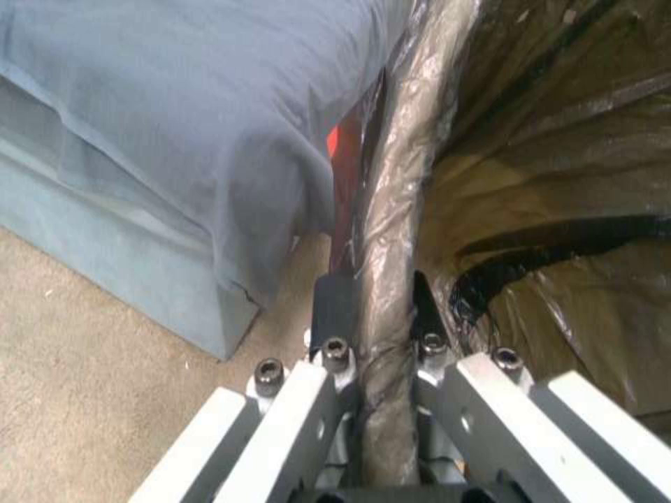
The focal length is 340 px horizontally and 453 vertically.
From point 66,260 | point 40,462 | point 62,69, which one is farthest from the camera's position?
point 66,260

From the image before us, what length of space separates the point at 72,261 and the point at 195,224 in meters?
0.333

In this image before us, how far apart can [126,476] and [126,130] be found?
13.37 inches

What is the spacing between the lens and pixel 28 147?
14.96 inches

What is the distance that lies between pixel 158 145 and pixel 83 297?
1.186ft

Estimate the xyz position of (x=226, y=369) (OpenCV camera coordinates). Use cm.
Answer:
(-17.0, 13.4, 53.4)

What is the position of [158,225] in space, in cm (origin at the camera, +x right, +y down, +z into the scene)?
(-19.4, -2.4, 37.7)

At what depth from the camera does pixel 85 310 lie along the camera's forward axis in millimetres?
537

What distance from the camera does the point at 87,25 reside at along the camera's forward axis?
0.310 m

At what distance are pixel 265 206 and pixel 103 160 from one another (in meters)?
0.158

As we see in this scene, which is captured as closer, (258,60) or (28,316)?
(258,60)

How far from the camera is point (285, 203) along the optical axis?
350mm

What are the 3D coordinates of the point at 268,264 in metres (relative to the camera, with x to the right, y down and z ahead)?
(-0.070, 0.008, 0.362)

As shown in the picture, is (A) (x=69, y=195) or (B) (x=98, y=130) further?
(A) (x=69, y=195)

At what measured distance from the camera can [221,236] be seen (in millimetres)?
316

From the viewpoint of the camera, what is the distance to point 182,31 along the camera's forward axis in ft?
1.073

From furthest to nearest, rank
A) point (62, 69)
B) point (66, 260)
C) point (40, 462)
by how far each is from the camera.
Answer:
point (66, 260), point (40, 462), point (62, 69)

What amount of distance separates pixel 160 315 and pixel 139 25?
316 mm

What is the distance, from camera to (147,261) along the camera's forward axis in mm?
459

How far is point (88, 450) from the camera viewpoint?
1.477ft

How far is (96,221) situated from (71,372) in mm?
174

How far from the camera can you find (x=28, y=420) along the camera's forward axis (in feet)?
1.476
